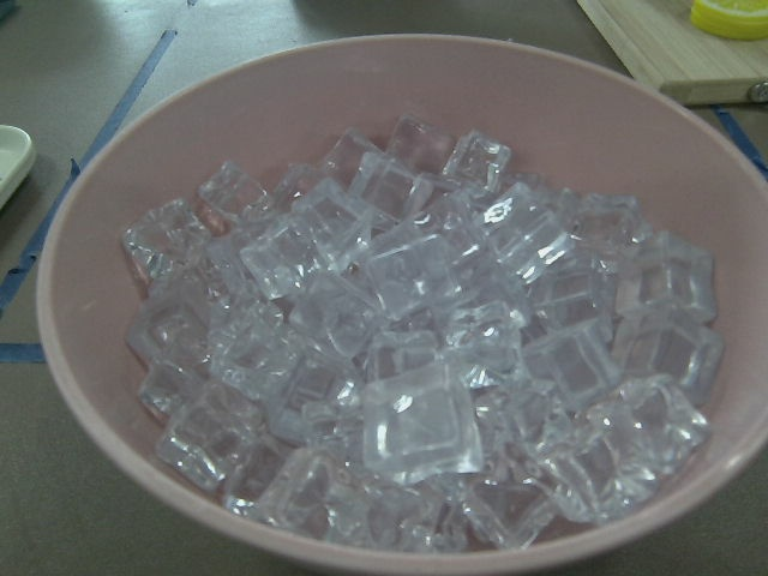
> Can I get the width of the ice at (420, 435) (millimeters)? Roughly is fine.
29
